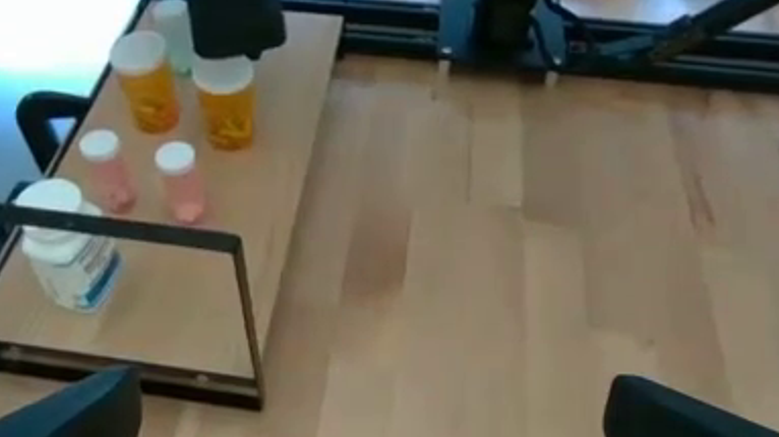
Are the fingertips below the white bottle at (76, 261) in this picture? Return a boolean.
True.
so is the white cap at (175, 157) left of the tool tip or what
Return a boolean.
True
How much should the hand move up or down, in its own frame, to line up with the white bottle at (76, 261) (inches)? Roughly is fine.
Down by 3in.
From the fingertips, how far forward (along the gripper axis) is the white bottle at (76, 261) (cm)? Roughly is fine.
29cm.
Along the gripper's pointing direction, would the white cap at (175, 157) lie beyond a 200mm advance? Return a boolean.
True
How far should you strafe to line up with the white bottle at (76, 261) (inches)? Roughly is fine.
Left by 6in.
